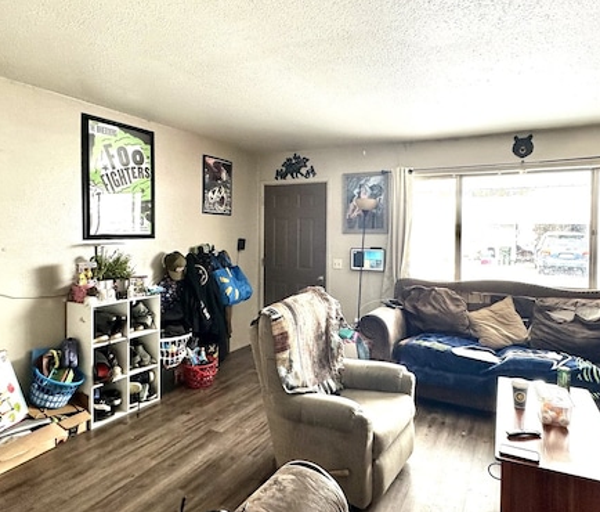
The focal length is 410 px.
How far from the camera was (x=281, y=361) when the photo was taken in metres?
2.29

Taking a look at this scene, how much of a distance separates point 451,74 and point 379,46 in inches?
26.4

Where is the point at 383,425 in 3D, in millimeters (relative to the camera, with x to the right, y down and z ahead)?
(430, 896, 2285)

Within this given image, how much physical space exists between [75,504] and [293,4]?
2704 mm

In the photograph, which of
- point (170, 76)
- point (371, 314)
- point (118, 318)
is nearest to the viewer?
point (170, 76)

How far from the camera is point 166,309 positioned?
3.88 meters

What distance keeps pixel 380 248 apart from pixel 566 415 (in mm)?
2778

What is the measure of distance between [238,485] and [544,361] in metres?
2.45

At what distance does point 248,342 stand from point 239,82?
11.1ft

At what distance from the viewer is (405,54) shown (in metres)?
2.34

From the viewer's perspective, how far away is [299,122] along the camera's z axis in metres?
3.81

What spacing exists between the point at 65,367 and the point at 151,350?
79 cm

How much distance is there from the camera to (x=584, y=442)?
6.92 feet

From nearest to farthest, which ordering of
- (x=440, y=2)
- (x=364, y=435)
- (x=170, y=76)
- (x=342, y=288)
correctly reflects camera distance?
(x=440, y=2) → (x=364, y=435) → (x=170, y=76) → (x=342, y=288)

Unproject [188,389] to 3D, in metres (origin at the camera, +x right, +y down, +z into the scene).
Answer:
(-1.06, 1.24, 3.82)

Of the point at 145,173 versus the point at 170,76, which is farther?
the point at 145,173

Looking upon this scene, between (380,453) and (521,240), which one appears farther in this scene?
(521,240)

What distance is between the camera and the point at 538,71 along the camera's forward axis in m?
2.64

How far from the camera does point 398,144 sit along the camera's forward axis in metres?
4.77

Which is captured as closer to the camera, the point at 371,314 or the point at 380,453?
the point at 380,453

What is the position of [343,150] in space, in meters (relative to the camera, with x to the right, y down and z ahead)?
(0.50, -1.28, 5.00)

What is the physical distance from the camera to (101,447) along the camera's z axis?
2696mm

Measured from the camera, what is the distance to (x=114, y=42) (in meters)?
2.07
